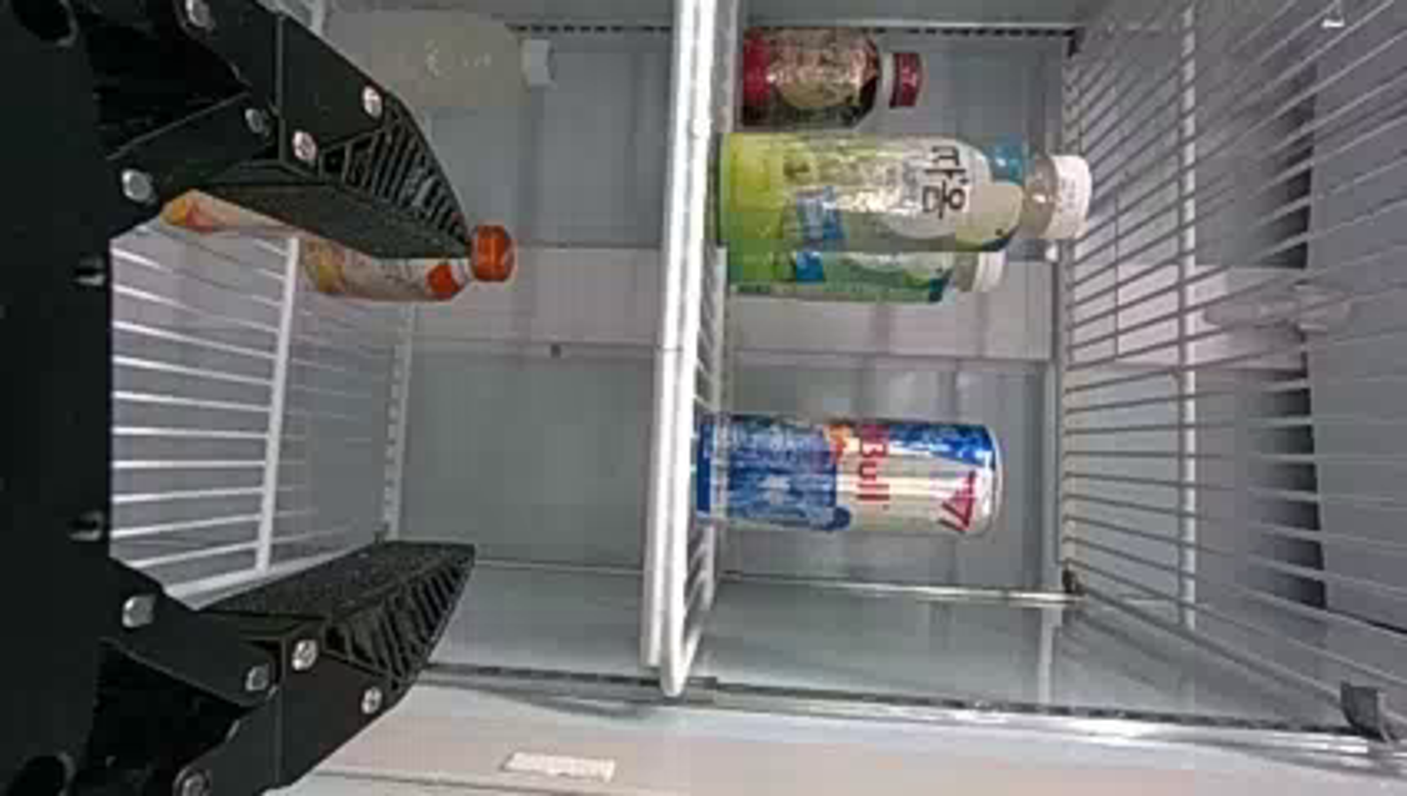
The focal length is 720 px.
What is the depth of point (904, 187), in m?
0.330
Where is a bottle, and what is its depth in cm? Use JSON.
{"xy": [817, 190], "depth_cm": 33.4}
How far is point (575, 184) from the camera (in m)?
0.645
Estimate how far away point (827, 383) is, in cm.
62.1
